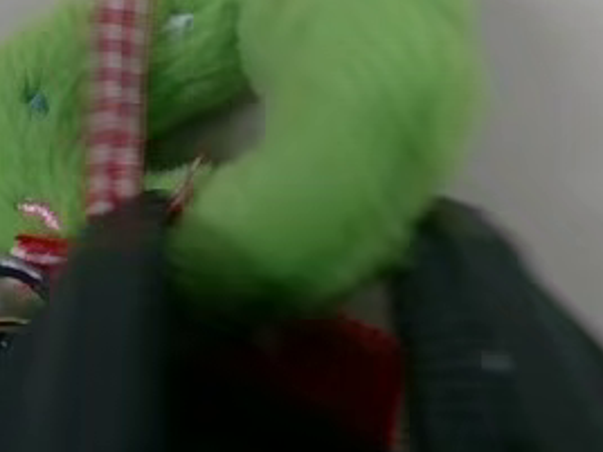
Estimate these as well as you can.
For this image, determine the depth of the spot at pixel <250, 286>. 85 millimeters
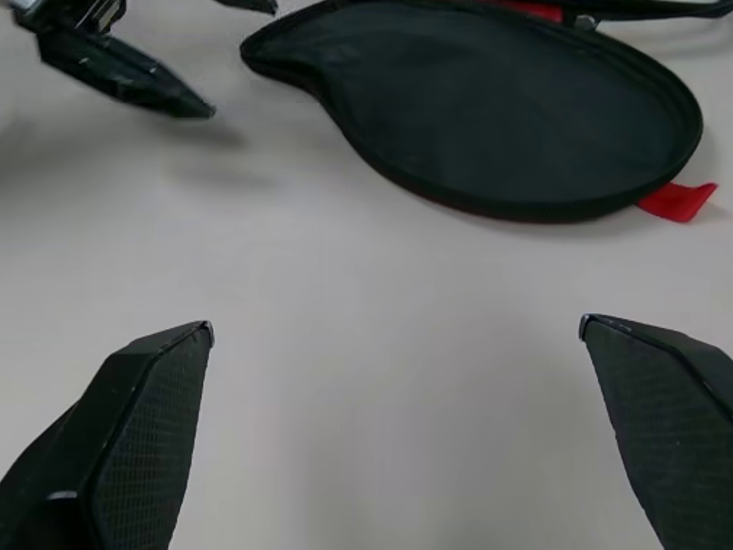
For this image, determine the depth of the spot at pixel <341, 92>. 316 millimeters
